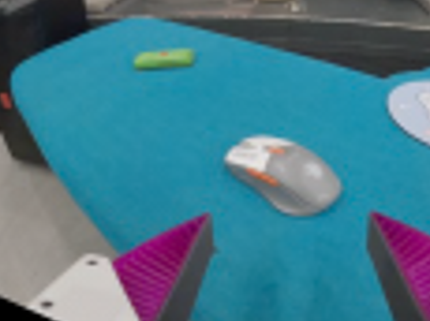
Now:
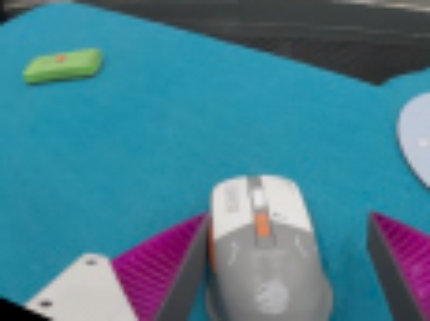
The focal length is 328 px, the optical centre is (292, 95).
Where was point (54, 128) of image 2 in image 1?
[166, 93]
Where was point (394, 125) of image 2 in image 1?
[387, 98]
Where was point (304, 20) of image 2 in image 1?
[338, 38]
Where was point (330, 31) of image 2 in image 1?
[358, 47]
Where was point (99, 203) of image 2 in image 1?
[205, 127]
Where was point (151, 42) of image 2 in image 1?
[227, 48]
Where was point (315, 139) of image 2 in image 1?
[335, 102]
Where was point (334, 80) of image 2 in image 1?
[352, 73]
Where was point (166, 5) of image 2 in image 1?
[231, 24]
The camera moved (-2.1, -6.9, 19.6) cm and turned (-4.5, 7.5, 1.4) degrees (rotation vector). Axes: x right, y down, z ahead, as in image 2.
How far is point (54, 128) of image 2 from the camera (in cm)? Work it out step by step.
Same point in image 1: (166, 93)
Lens distortion: too large to triangulate
Depth ≈ 26.5 cm
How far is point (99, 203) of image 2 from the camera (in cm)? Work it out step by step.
Same point in image 1: (205, 127)
Lens distortion: too large to triangulate
Depth ≈ 20.7 cm
